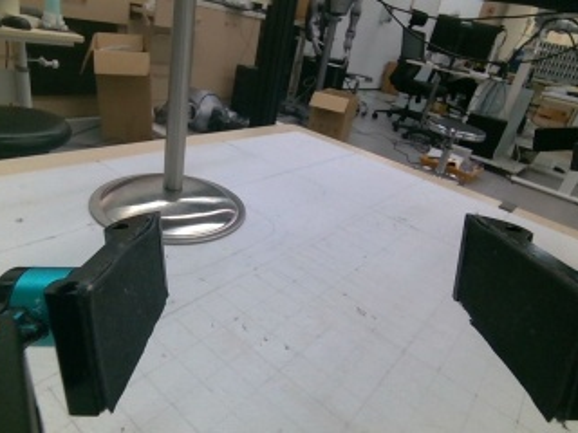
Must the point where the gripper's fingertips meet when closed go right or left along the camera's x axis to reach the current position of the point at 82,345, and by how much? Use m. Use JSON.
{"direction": "left", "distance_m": 0.040}

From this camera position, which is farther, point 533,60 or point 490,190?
point 533,60

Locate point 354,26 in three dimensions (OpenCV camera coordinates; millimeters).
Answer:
(583, -1697, 3503)

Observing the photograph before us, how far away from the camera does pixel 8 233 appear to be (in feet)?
0.96

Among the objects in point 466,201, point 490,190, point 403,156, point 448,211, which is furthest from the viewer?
point 403,156

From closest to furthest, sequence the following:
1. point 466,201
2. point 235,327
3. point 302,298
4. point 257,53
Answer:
point 235,327
point 302,298
point 466,201
point 257,53

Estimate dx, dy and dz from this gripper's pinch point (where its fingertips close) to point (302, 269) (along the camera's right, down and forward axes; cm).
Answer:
(0.6, 3.7, 21.8)

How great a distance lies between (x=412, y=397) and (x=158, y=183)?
298mm

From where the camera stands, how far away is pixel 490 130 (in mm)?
3248

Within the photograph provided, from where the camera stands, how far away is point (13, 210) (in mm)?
323

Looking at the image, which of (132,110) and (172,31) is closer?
(172,31)

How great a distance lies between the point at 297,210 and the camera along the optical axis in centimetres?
43.3

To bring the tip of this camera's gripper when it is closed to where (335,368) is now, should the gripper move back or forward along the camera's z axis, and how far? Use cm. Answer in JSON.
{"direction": "forward", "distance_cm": 12.8}

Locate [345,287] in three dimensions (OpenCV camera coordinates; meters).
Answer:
(0.046, 0.058, 0.322)

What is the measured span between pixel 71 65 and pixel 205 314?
8.297 feet

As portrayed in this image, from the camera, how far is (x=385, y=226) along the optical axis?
44.0 centimetres

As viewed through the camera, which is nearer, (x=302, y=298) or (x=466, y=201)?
(x=302, y=298)

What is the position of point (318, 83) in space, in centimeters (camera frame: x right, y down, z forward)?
(27.0, -122.0, 361.3)

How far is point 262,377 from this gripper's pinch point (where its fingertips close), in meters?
0.14

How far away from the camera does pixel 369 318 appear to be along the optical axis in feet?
0.96

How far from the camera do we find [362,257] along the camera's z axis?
37.0 centimetres

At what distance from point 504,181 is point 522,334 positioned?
3314 mm

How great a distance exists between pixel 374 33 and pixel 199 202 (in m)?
4.08

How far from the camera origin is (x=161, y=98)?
9.231 feet

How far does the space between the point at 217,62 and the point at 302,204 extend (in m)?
2.97

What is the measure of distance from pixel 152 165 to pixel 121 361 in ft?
1.39

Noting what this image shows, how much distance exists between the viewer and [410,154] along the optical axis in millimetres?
3166
